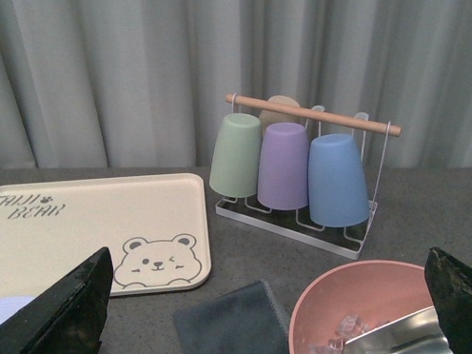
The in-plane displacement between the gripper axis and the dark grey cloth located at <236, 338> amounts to 0 cm left and 29 cm down.
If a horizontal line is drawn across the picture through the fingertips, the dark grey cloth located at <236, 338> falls below it.
